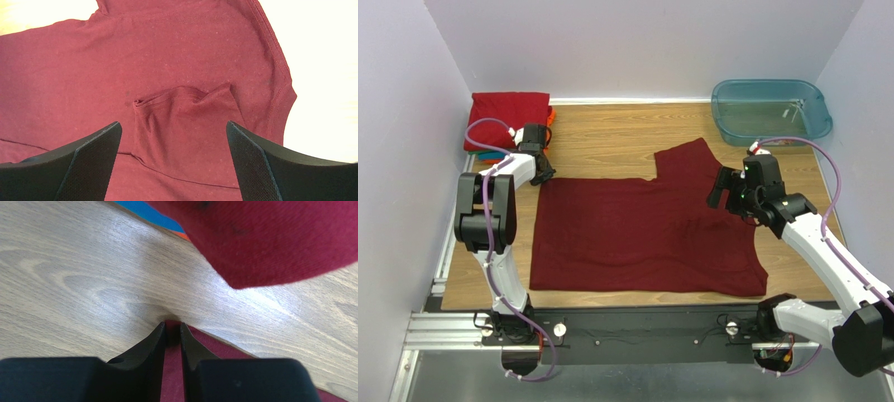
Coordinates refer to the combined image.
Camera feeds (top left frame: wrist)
The approach depth from the fingertips to the folded-in sleeve at (x=184, y=121) is about 0.081 metres.
The lateral offset of the folded-in sleeve at (x=184, y=121) from the gripper fingertips is 0.014 metres to the right.
